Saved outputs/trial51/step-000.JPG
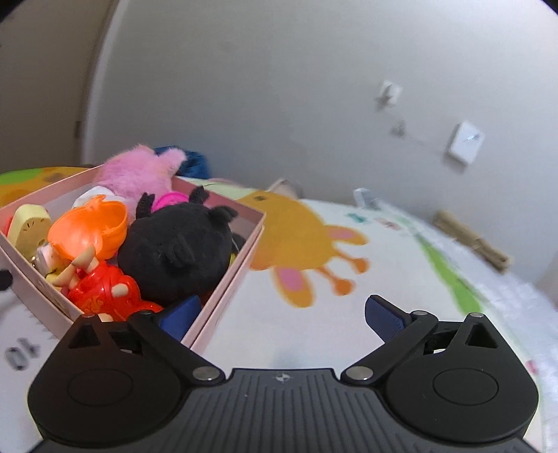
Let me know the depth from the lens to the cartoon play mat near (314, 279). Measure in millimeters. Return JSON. {"value_mm": 305}
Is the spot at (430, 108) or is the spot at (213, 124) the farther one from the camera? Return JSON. {"value": "spot at (213, 124)"}
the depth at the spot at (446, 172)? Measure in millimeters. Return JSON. {"value_mm": 945}
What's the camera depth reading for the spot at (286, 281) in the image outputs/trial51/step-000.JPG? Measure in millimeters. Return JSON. {"value_mm": 291}
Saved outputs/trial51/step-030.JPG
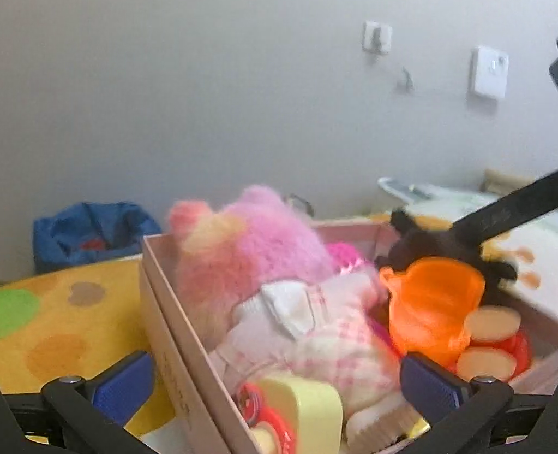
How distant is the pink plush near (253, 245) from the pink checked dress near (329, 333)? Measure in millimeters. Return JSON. {"value_mm": 64}
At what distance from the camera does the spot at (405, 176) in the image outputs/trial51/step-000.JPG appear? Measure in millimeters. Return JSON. {"value_mm": 1001}
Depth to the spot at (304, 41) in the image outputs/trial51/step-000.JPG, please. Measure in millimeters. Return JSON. {"value_mm": 853}
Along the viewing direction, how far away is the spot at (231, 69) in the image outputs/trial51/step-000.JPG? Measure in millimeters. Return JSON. {"value_mm": 957}
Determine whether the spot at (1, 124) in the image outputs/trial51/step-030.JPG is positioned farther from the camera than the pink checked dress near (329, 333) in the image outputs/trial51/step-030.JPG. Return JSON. {"value": true}
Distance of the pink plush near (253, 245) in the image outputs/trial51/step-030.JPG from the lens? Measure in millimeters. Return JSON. {"value_mm": 215}
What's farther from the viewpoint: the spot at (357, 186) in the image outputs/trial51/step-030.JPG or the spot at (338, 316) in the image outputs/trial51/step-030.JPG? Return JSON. {"value": "spot at (357, 186) in the image outputs/trial51/step-030.JPG"}
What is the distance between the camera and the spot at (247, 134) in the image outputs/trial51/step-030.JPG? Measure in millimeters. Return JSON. {"value_mm": 1141}
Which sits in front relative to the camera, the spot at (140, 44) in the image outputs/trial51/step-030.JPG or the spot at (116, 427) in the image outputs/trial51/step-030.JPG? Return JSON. {"value": "spot at (116, 427) in the image outputs/trial51/step-030.JPG"}
